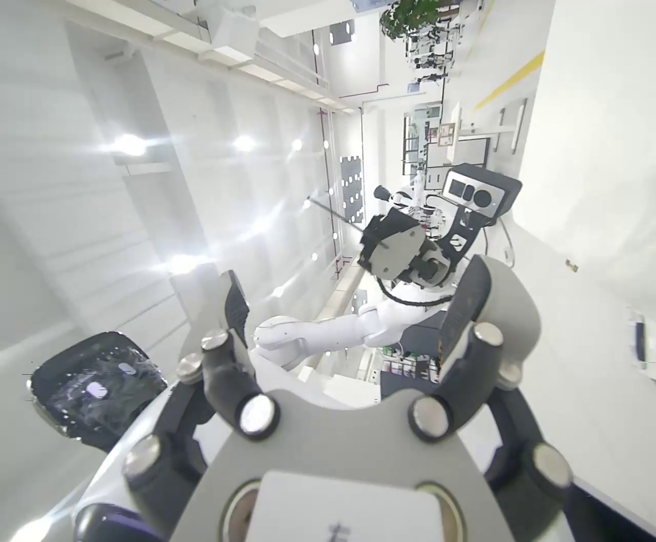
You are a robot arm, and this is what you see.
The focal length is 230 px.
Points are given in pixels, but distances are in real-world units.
measured distance the spot at pixel [486, 267] to the spot at pixel [146, 343]	4.57 meters.
nearer of the spot at pixel [86, 213] and the spot at pixel [490, 25]	The spot at pixel [86, 213].
viewer distance to the spot at pixel [299, 281]	6.44 meters.
nearer of the spot at pixel [173, 310] and the spot at pixel [558, 220]	The spot at pixel [558, 220].
